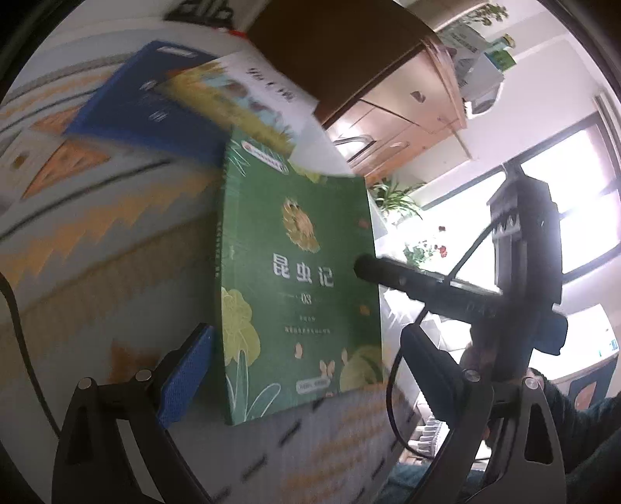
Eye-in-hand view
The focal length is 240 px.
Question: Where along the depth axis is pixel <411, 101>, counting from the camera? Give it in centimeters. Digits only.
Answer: 40.0

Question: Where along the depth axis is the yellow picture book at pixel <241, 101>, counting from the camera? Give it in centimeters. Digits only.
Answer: 21.7

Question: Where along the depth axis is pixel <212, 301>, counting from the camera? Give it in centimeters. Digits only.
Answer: 14.5

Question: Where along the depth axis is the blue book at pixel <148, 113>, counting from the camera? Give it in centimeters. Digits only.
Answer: 14.5

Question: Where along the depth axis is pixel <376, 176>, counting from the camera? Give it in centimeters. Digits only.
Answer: 126.4

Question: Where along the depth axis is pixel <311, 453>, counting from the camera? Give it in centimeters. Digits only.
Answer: 14.0

